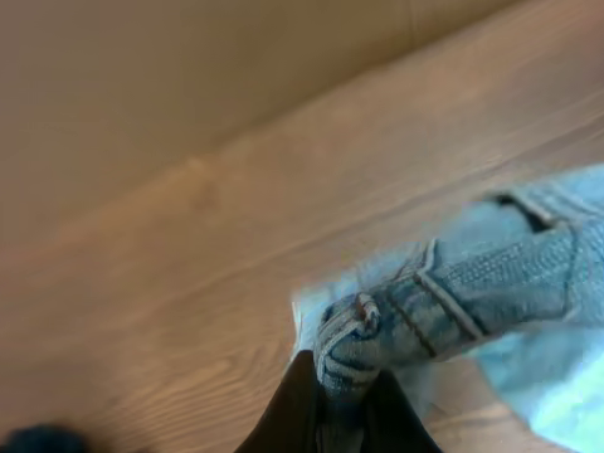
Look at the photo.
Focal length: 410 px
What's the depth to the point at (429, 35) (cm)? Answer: 44 centimetres.
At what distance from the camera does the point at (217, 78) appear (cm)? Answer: 42 centimetres.
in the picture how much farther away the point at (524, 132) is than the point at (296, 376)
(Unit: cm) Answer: 32 centimetres.
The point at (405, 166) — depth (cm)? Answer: 43 centimetres.
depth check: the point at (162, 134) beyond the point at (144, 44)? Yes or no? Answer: Yes.
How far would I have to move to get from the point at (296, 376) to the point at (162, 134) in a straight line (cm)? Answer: 45 centimetres.
